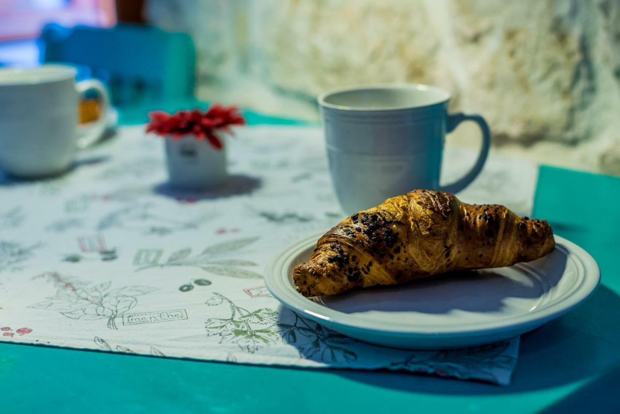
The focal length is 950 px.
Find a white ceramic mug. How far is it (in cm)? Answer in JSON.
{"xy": [391, 141], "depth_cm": 68.4}
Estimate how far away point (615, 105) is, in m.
0.82
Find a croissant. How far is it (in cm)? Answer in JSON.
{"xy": [419, 243], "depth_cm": 57.4}
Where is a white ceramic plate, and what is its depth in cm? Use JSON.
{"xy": [445, 300], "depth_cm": 56.8}
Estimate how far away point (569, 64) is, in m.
0.84
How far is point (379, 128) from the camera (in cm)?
67.9
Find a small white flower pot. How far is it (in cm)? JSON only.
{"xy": [195, 163], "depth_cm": 84.5}
